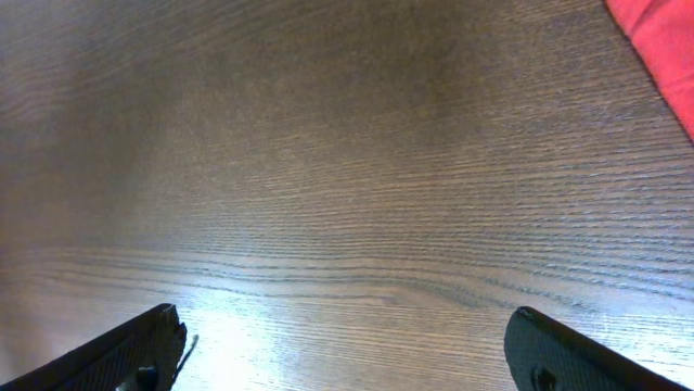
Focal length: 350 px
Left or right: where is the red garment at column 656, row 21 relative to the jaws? right
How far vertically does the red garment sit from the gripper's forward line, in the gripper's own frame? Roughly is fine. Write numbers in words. seventy-six millimetres up
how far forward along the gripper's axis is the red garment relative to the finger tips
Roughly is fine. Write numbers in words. seventy-eight millimetres
